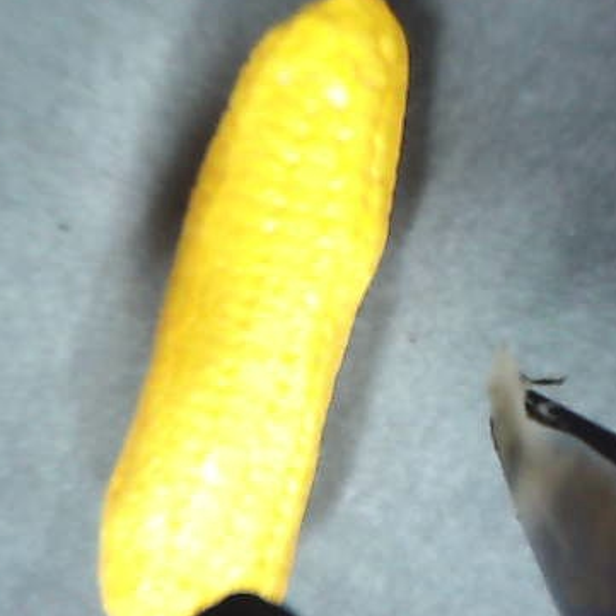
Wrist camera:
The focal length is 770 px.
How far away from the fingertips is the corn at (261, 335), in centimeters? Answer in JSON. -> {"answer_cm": 1.2}
